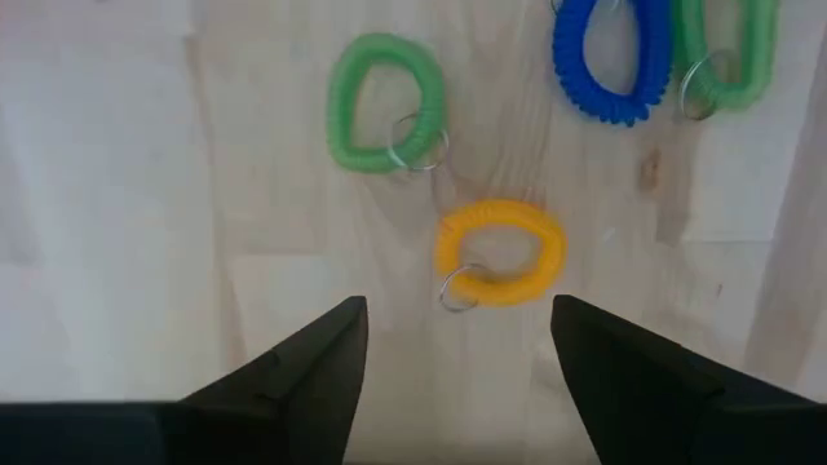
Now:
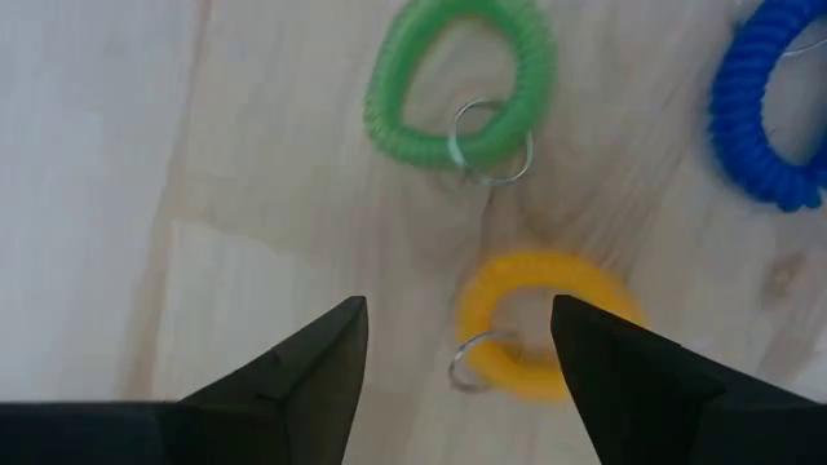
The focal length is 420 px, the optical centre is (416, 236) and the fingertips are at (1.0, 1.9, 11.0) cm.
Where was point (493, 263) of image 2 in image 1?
[446, 220]
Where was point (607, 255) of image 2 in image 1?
[525, 190]
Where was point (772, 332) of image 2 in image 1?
[656, 209]
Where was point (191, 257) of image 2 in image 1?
[245, 277]
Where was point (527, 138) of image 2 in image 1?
[442, 132]
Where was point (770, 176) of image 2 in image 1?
[608, 107]
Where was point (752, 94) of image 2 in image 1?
[576, 56]
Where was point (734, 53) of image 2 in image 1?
[557, 30]
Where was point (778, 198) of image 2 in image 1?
[621, 119]
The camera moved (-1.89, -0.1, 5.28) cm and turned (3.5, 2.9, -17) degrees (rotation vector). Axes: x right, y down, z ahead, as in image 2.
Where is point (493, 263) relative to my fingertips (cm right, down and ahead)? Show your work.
In image 1: (446, 220)
Lens distortion: small
Without the rotation = (446, 220) rotated by (-3.5, -2.9, 17) degrees = (425, 252)
Parallax in x = 425 − 493 = -68 px
Pixels from centre = 425 − 416 = 9 px
Depth = (focal length × move right − pixels from centre × move ahead) ÷ parallax = (420 × (-1.89) − 9 × 5.28) ÷ (-68) = (-793.8 − 47.52) ÷ (-68) = -841.32 ÷ (-68) = 12.4 cm
Right of the camera = (x − centre x) × depth ÷ focal length = (493 − 416) × 12.4 ÷ 420 = 2.3 cm
Down from the camera = (y − centre y) × depth ÷ focal length = (263 − 236) × 12.4 ÷ 420 = 0.8 cm
Offset = (right, down, depth) − fingertips = (2.3, 0.8, 12.4) − (1.0, 1.9, 11.0) = (1.3, -1.1, 1.4) cm
Would the fingertips close on that exact spot? no
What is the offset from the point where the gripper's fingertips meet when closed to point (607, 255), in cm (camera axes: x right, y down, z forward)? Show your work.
In image 1: (525, 190)
Lens distortion: small
Without the rotation = (525, 190) rotated by (-3.5, -2.9, 17) degrees = (507, 246)
Parallax in x = 507 − 607 = -100 px
Pixels from centre = 507 − 416 = 91 px
Depth = (focal length × move right − pixels from centre × move ahead) ÷ parallax = (420 × (-1.89) − 91 × 5.28) ÷ (-100) = (-793.8 − 480.48) ÷ (-100) = -1274.28 ÷ (-100) = 12.7 cm
Right of the camera = (x − centre x) × depth ÷ focal length = (607 − 416) × 12.7 ÷ 420 = 5.8 cm
Down from the camera = (y − centre y) × depth ÷ focal length = (255 − 236) × 12.7 ÷ 420 = 0.6 cm
Offset = (right, down, depth) − fingertips = (5.8, 0.6, 12.7) − (1.0, 1.9, 11.0) = (4.8, -1.3, 1.7) cm
Would the fingertips close on that exact spot? no
